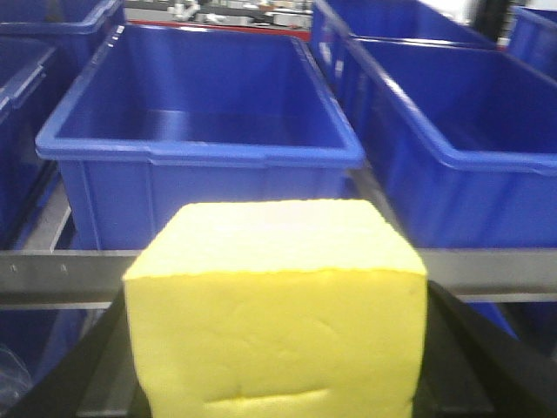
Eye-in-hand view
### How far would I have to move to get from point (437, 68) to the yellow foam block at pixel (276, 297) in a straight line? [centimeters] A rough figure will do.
I get 99 cm.

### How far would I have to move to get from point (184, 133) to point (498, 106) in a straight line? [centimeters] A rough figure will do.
I get 66 cm.

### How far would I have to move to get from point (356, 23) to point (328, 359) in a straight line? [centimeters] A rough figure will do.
I get 141 cm.

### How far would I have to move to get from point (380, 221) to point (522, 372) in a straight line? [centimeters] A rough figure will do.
I get 4 cm.

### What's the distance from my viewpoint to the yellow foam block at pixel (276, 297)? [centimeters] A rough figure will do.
It's roughly 8 cm from the lens.

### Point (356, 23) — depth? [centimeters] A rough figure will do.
Point (356, 23) sits about 135 cm away.

